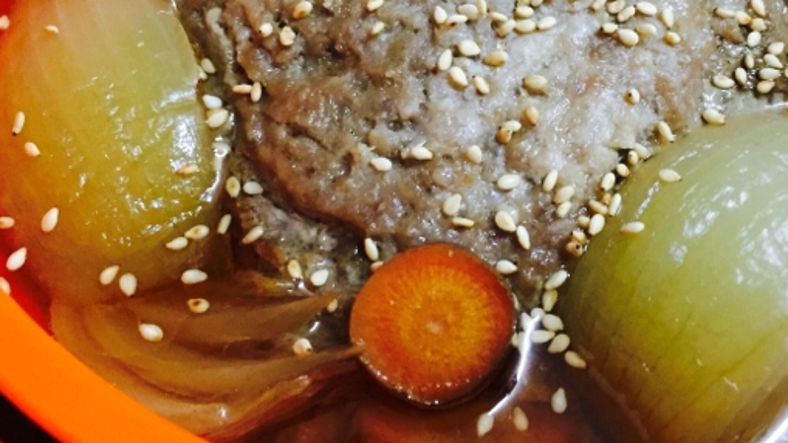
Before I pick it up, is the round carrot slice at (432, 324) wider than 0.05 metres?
no
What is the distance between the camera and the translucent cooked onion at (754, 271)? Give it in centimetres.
17.9 centimetres
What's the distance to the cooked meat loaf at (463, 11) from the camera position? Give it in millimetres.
199 millimetres
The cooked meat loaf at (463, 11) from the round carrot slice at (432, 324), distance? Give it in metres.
0.048 metres
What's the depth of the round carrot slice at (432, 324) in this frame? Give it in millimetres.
186 millimetres
